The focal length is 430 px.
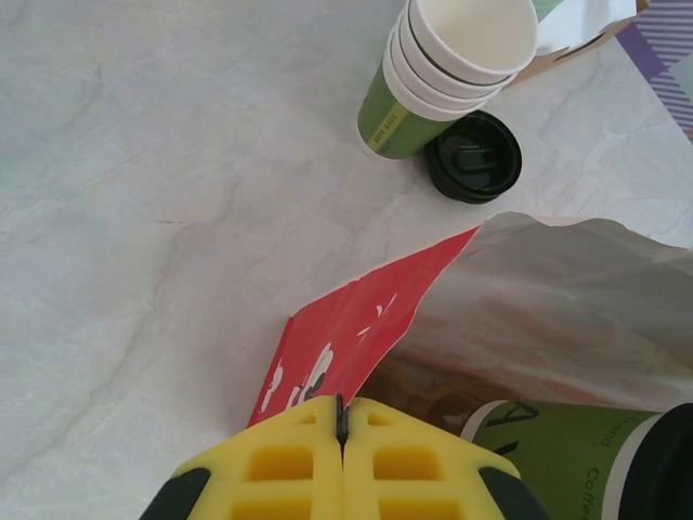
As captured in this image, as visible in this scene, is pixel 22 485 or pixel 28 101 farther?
pixel 28 101

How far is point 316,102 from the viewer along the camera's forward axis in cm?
39.5

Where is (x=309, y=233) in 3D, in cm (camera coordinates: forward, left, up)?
(36.4, 2.7, 2.4)

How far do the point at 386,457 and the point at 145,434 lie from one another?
28.2 centimetres

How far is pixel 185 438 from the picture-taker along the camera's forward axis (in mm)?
303

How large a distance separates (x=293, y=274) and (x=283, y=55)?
20.9 centimetres

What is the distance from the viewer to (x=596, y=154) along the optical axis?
48.5cm

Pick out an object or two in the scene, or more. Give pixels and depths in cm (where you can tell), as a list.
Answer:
- loose black lid (473, 157): 40.6 cm
- paper bag (357, 325)

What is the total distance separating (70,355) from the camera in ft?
0.964

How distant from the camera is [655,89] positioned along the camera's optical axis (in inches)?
23.83

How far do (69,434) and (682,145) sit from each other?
2.345ft

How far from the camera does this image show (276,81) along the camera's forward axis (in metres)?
0.388

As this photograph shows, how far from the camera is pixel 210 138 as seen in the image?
35.8cm

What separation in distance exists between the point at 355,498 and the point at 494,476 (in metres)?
0.021

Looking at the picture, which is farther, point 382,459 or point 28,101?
point 28,101

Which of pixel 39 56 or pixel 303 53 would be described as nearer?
pixel 39 56

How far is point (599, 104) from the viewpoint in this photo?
0.506m

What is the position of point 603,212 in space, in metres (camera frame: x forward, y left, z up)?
(0.468, -0.292, 0.054)
